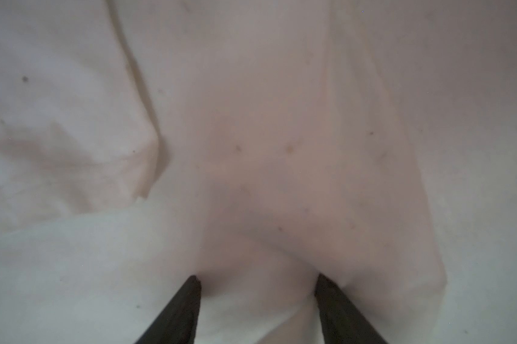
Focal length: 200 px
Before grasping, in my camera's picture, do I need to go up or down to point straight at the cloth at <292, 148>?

up

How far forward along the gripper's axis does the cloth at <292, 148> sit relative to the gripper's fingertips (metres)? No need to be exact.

0.02m

